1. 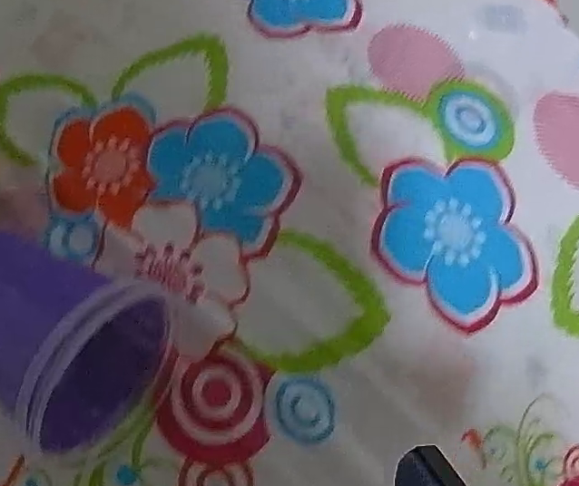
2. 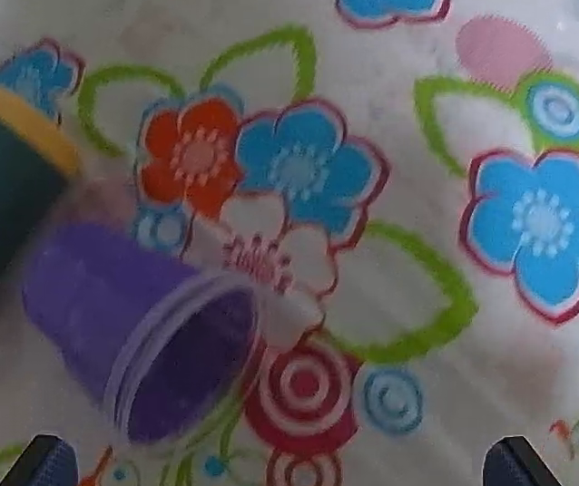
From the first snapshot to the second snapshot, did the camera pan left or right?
left
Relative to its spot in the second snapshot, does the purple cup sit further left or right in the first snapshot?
left
